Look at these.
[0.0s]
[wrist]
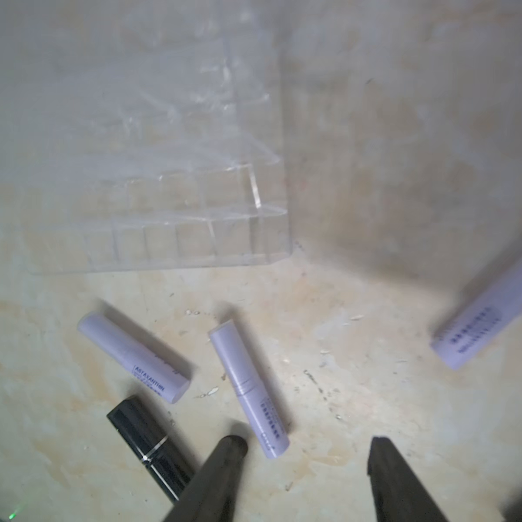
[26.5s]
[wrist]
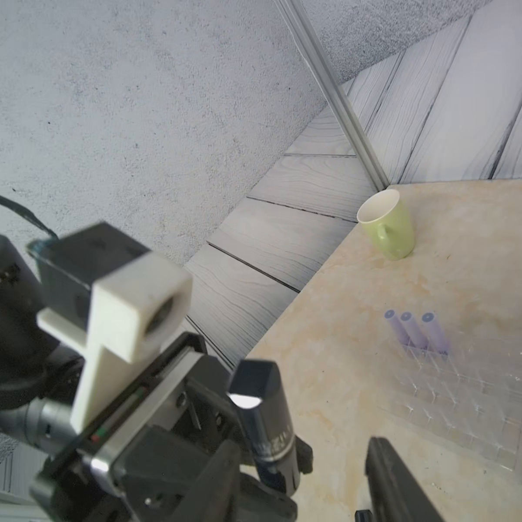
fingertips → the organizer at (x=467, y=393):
31.0 centimetres
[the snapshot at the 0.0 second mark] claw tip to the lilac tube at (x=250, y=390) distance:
8.7 centimetres
